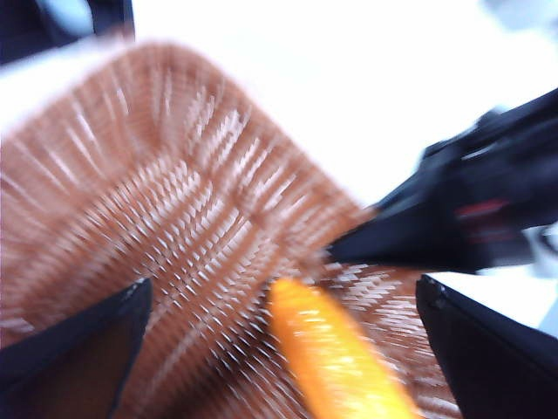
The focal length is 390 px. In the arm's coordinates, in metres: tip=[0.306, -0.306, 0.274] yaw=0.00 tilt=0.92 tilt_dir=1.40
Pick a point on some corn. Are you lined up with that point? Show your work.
Corn: at (336, 358)
Spot straight below the gripper: (226, 386)
Error right in the picture ≈ 0.050 m
Error up in the picture ≈ -0.001 m
Picture right, in the arm's axes = (cos(yaw), sin(yaw)) = (cos(0.00), sin(0.00)) = (1.000, 0.000)
Picture up, in the arm's axes = (-sin(yaw), cos(yaw)) = (0.000, 1.000)
Move = error right * picture right + error up * picture up = 0.050 * (1.000, 0.000) + (-0.001) * (0.000, 1.000) = (0.050, -0.001) m
Goal = tip + move = (0.306, -0.306) + (0.050, -0.001) = (0.356, -0.307) m
Distance to move = sqrt(0.050^2 + (-0.001)^2) = 0.050 m
Lined up (within 0.02 m)? 0.050 >= 0.02, so no
